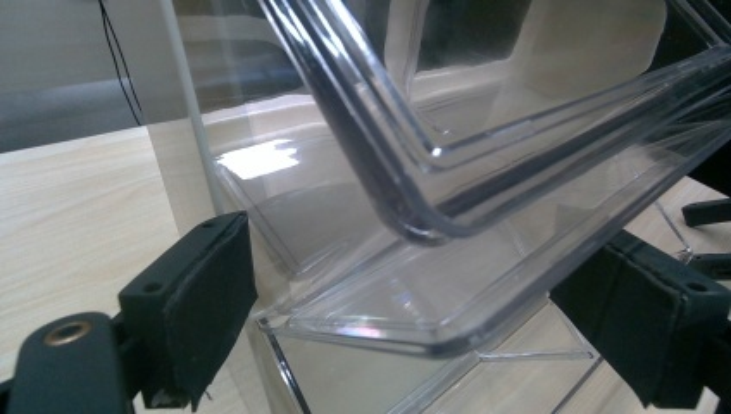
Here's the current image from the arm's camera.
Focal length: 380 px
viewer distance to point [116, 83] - 141.3cm
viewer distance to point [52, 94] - 130.3cm
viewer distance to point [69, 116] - 132.2cm
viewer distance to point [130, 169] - 34.7cm
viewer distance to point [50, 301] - 24.2cm
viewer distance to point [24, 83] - 123.1cm
